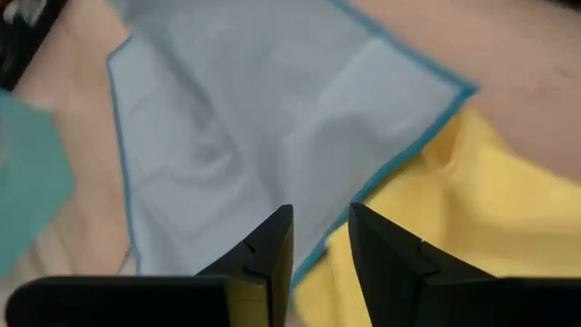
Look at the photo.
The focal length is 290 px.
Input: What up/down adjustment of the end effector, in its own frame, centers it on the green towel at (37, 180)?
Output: It's 9.7 cm down.
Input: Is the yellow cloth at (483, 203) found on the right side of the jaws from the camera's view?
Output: yes
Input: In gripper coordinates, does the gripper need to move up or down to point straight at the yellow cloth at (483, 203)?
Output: It's down.
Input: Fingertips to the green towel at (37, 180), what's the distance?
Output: Around 43.7 cm, I'd say.
